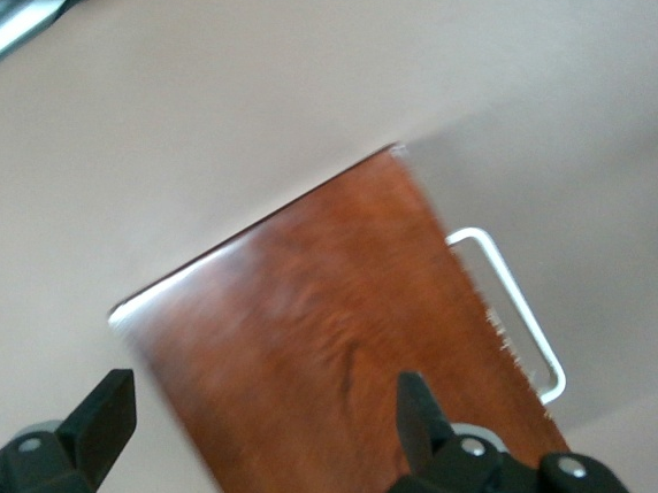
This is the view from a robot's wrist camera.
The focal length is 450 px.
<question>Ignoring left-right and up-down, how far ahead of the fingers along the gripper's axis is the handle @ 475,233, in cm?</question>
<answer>36 centimetres.</answer>
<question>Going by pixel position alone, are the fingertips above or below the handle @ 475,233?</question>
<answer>Below.</answer>
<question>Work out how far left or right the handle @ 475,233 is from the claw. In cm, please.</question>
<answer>22 centimetres to the right.</answer>
